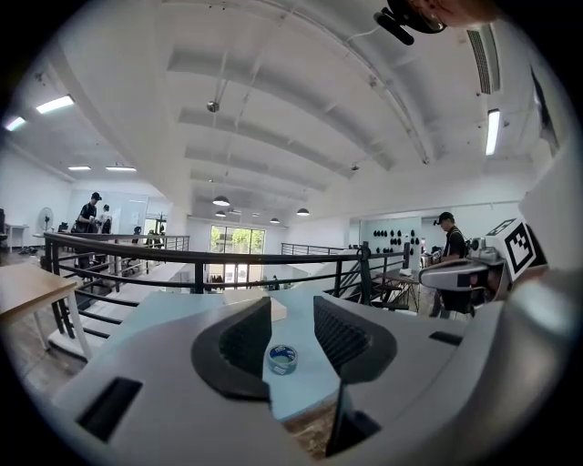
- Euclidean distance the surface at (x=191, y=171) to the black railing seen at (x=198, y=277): 5.7 m.
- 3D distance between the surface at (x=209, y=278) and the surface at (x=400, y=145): 10.2 m.
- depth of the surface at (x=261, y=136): 3.1 m.
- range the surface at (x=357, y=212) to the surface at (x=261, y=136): 3.9 m.
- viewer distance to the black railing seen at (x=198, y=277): 0.8 m.
